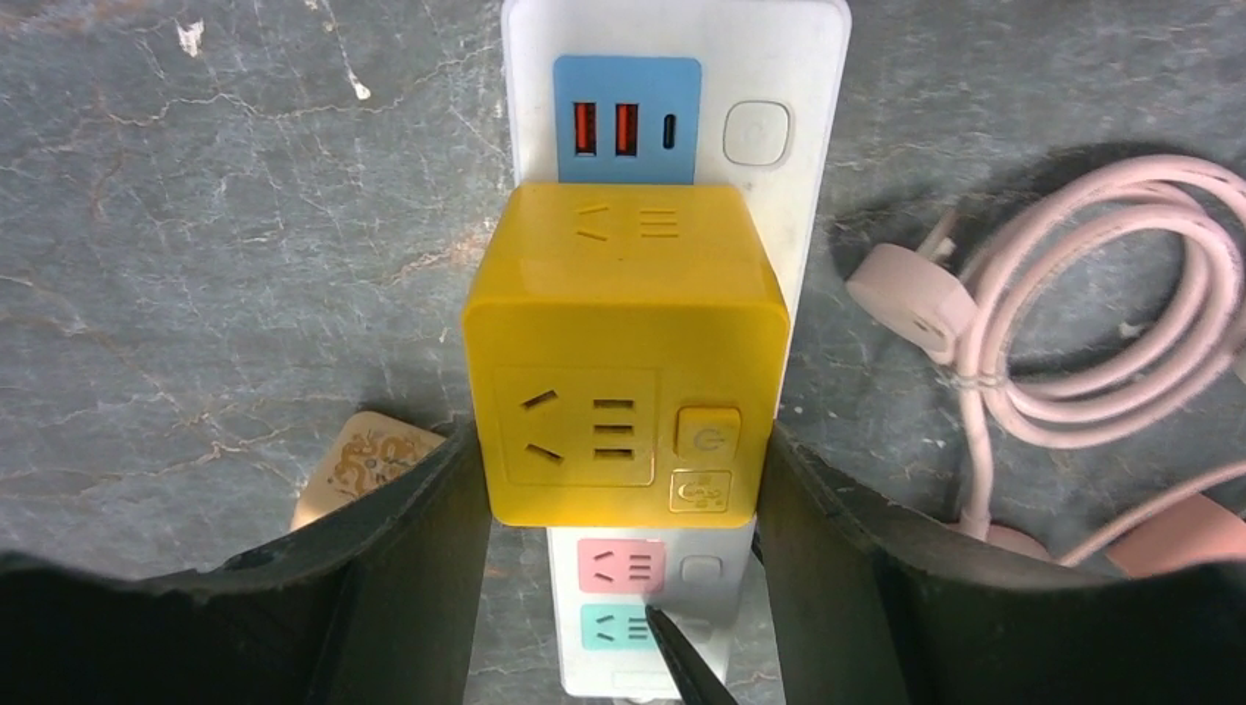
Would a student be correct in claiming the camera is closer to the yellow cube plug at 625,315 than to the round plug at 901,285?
Yes
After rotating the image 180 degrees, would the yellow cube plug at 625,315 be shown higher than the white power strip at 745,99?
Yes
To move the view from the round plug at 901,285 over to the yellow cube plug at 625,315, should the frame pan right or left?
Left
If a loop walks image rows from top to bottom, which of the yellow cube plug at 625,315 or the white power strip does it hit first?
The white power strip
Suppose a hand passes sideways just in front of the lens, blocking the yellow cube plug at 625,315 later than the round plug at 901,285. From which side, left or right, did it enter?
Right
